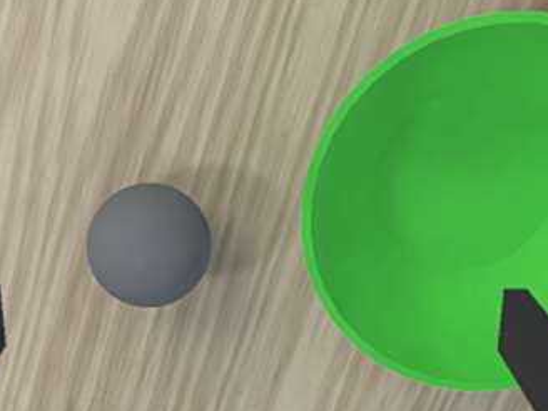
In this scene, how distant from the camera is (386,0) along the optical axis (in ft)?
0.785

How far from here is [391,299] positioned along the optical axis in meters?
0.256

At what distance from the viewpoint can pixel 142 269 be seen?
0.219 meters

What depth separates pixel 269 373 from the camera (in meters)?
0.277

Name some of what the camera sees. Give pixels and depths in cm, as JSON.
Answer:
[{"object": "ball", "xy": [149, 244], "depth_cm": 21.9}, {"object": "bowl", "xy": [498, 194], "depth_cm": 25.8}]

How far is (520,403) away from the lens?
0.289 meters
